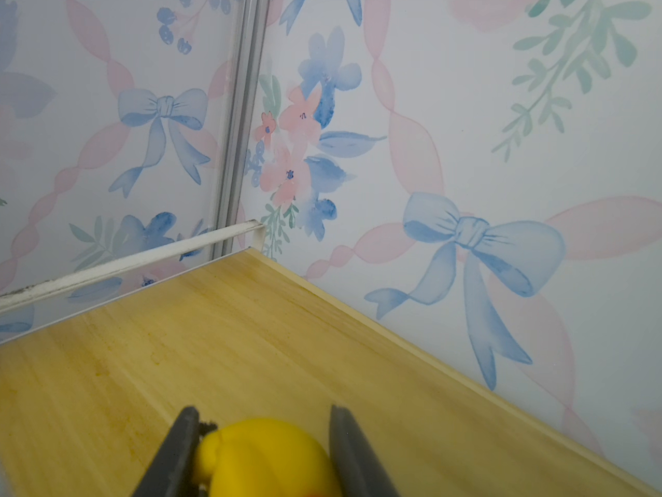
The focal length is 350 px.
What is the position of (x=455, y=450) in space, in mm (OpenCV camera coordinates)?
(55, 87, 180)

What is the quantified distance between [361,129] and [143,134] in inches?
12.83

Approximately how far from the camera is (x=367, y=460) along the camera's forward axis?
7.7 cm

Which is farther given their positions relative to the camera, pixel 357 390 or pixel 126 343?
pixel 357 390

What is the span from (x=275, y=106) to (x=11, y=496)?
0.523m

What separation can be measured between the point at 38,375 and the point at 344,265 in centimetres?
37.9

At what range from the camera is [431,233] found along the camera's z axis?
0.399 metres

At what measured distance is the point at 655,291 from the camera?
0.297 meters

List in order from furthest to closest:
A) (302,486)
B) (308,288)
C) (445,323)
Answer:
(445,323)
(308,288)
(302,486)

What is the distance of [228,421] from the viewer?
151 mm

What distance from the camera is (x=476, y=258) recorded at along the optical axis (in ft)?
1.221

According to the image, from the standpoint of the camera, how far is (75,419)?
0.127 metres

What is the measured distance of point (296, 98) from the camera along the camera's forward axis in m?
0.504

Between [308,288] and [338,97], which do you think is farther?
[338,97]

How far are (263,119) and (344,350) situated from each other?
17.48 inches

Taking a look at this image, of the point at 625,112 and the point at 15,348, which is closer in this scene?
the point at 15,348

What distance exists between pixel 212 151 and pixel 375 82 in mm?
310

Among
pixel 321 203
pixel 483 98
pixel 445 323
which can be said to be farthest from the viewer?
pixel 321 203

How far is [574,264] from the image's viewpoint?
32.4 cm

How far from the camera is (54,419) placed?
124mm

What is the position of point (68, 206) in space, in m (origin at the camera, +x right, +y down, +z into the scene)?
(-0.385, -0.058, 0.448)

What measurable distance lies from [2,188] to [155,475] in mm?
516

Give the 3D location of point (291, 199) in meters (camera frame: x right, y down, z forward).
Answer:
(-0.066, -0.072, 0.541)
